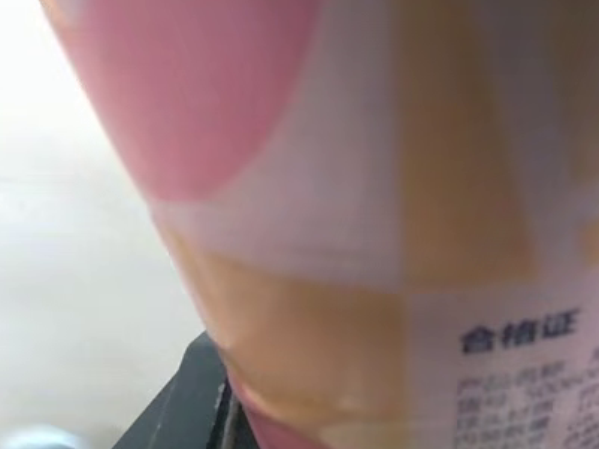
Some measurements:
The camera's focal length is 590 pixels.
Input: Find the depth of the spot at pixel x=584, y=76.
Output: 0.04 m.
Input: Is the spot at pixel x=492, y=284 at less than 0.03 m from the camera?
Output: No.
